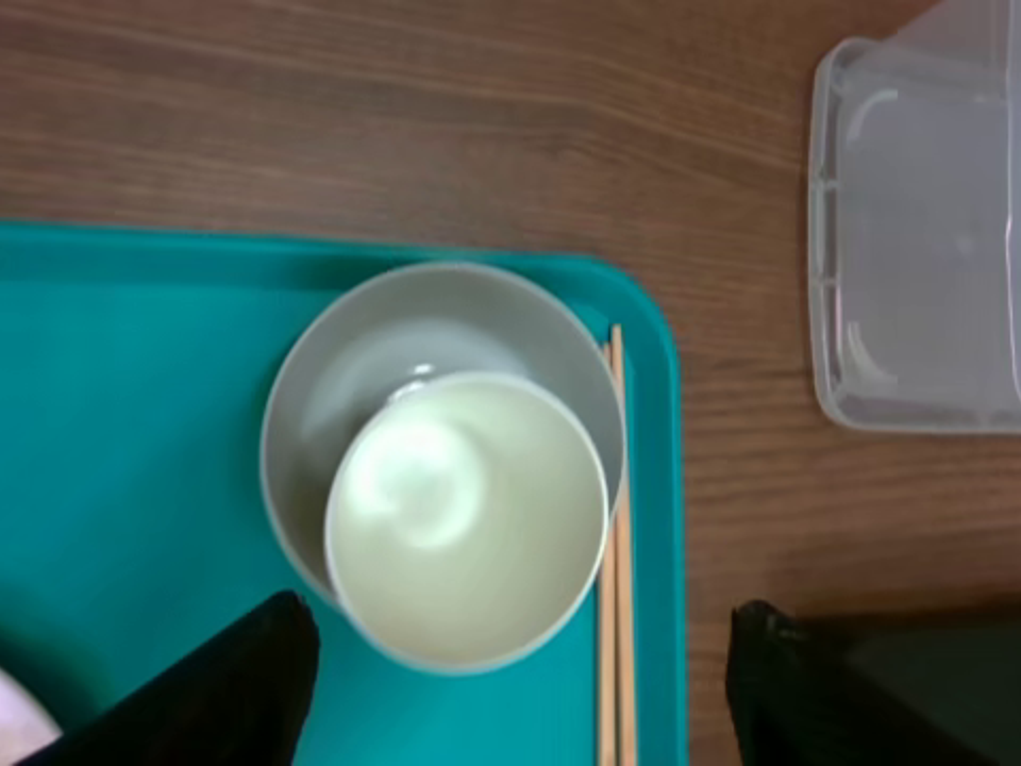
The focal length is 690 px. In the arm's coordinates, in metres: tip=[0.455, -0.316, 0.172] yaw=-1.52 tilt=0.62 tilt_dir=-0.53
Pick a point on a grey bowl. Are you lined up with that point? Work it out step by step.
Grey bowl: pixel (332, 384)
Where the gripper would land, going straight down: (352, 494)
Offset right in the picture ≈ -0.011 m
Offset up in the picture ≈ 0.040 m
Picture right, in the arm's axes = (cos(yaw), sin(yaw)) = (cos(-1.52), sin(-1.52)) = (0.051, -0.999)
Picture up, in the arm's axes = (-sin(yaw), cos(yaw)) = (0.999, 0.051)
Move = offset right × picture right + offset up × picture up = -0.011 × (0.051, -0.999) + 0.040 × (0.999, 0.051) = (0.039, 0.013) m
Goal = tip + move = (0.455, -0.316) + (0.039, 0.013) = (0.494, -0.303) m
Length of the move = √(0.039² + 0.013²) = 0.041 m
Lined up (within 0.02 m)? 0.041 ≥ 0.02, so no
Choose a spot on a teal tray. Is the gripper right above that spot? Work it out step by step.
Teal tray: pixel (56, 426)
Where the gripper would land, going straight down: (352, 494)
Offset right in the picture ≈ -0.096 m
Offset up in the picture ≈ 0.025 m
Picture right, in the arm's axes = (cos(yaw), sin(yaw)) = (cos(-1.52), sin(-1.52)) = (0.051, -0.999)
Picture up, in the arm's axes = (-sin(yaw), cos(yaw)) = (0.999, 0.051)
Move = offset right × picture right + offset up × picture up = -0.096 × (0.051, -0.999) + 0.025 × (0.999, 0.051) = (0.020, 0.097) m
Goal = tip + move = (0.455, -0.316) + (0.020, 0.097) = (0.475, -0.219) m
Length of the move = √(0.020² + 0.097²) = 0.099 m
Lined up (within 0.02 m)? 0.099 ≥ 0.02, so no
